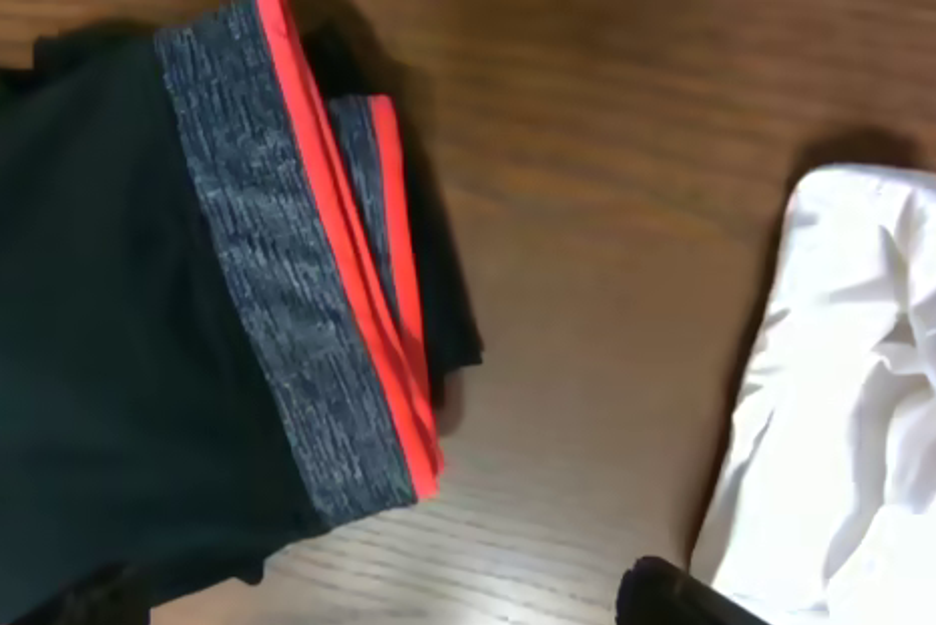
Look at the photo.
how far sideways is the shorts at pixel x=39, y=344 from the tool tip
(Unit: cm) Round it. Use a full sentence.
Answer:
The side offset from the fingertips to the shorts at pixel x=39, y=344 works out to 11 centimeters to the left.
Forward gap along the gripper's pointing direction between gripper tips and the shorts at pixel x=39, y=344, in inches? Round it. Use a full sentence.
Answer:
The fingertips would draw level with the shorts at pixel x=39, y=344 after a forward move of 5 inches.
